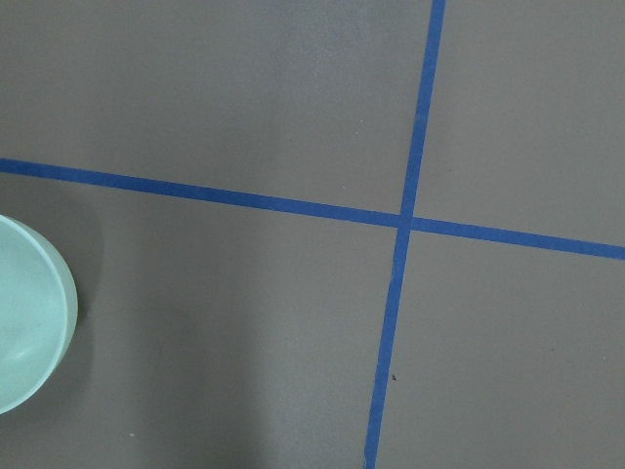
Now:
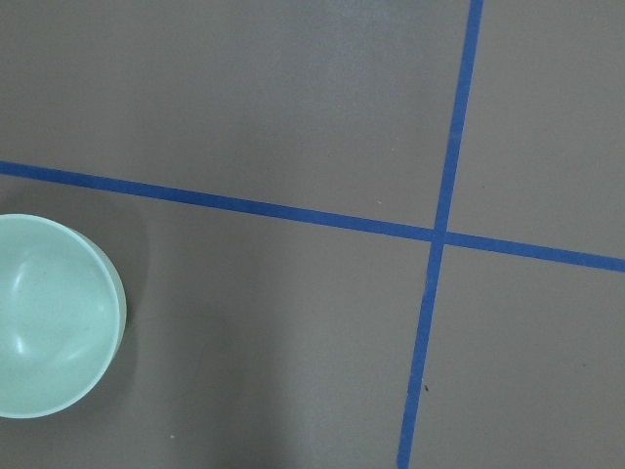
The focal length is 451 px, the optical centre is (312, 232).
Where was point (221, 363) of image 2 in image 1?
[182, 358]
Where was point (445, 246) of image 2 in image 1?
[412, 232]
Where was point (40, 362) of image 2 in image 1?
out of view
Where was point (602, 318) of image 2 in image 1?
[569, 302]
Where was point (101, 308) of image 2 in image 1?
[52, 303]
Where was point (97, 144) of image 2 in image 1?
[44, 129]
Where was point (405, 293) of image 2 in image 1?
[372, 281]
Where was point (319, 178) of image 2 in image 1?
[282, 163]
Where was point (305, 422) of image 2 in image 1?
[270, 416]
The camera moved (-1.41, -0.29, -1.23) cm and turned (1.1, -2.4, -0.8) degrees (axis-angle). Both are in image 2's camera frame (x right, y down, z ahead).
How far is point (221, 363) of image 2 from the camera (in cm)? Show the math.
Match in image 1: (182, 358)
Lens distortion: small
Without the rotation = (182, 358) rotated by (-1.1, 2.4, 0.8) degrees = (200, 364)
Parallax in x = 200 - 221 = -21 px
Pixels from centre = 200 - 312 = -112 px
Depth = (focal length * move right - pixels from centre * move ahead) / parallax = (451 * (-1.41) - (-112) * (-1.23)) / (-21) = (-635.91 - 137.76) / (-21) = -773.67 / (-21) = 36.8 cm
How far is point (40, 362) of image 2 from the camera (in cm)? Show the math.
Match in image 1: out of view, so can't triangulate
Depth by eye ≈ 34.4 cm
